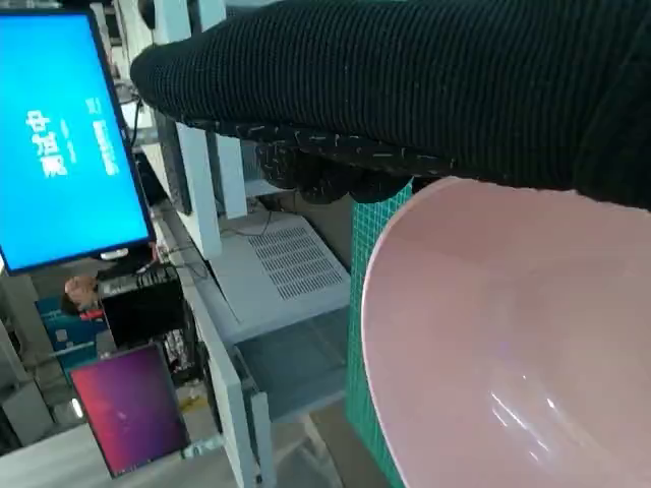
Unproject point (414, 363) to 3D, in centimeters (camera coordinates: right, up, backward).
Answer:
(4.1, -5.5, -18.6)

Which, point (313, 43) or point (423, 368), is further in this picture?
point (423, 368)

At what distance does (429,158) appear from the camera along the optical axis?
6.1 centimetres

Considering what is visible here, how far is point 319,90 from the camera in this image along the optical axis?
0.06 metres

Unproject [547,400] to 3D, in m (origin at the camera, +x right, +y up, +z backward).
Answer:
(0.100, -0.071, -0.182)

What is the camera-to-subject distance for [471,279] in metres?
0.17

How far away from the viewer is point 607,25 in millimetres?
43

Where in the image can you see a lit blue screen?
(61, 133)

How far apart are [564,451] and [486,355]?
48 mm

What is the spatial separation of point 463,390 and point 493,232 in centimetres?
8.3

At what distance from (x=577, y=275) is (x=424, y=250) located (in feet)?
0.19

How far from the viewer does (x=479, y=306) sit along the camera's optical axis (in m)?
0.18

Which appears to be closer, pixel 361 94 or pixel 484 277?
pixel 361 94

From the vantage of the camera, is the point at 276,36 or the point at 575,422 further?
the point at 575,422

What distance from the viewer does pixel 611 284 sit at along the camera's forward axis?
146 millimetres

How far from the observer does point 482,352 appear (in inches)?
7.46

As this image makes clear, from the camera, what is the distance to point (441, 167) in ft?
0.20

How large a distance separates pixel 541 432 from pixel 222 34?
200 mm
